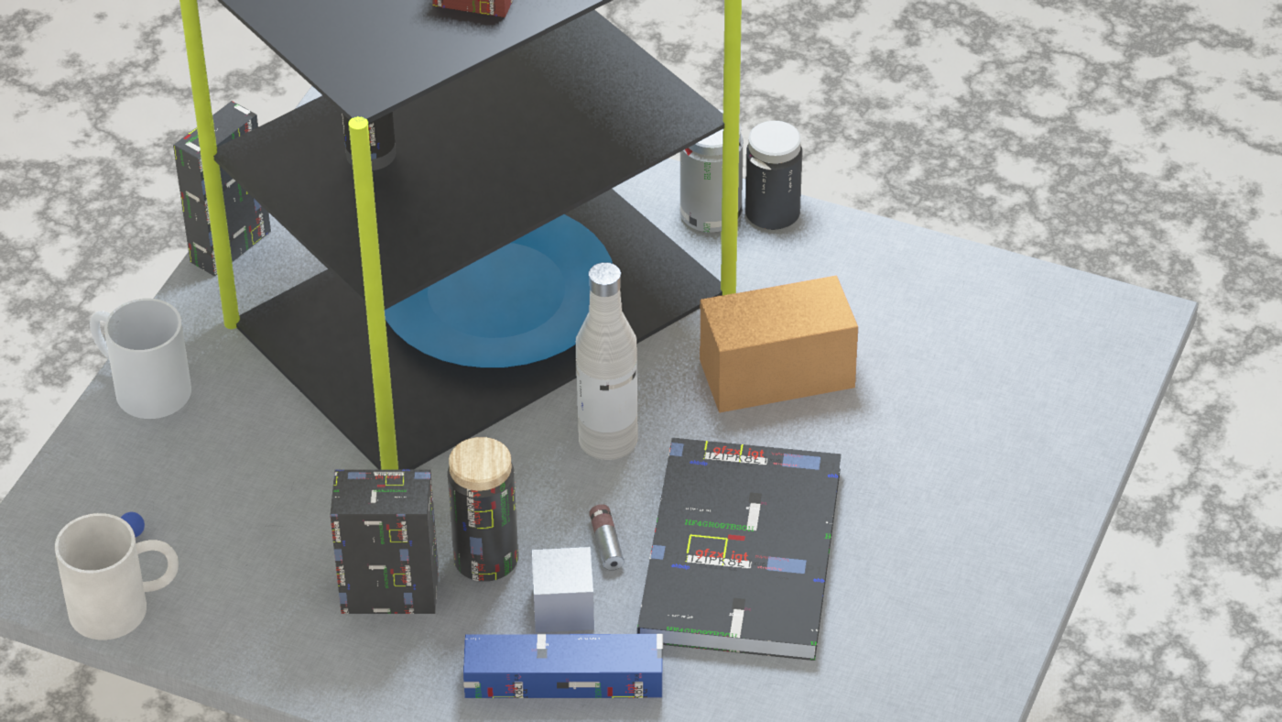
i need the depth for the plate at pixel (507, 300)
3.44 m.
Determine whether the box at pixel (778, 344) is positioned farther from the camera than point (1241, 181).
Nope.
Guess how far the mug at pixel (145, 356) is from the lens.
3.27 m.
Which is the more faraway one, point (245, 613) or point (268, 67)?
Point (268, 67).
Between the mug at pixel (145, 356) and the box at pixel (778, 344), what's the distance?
0.64 m.
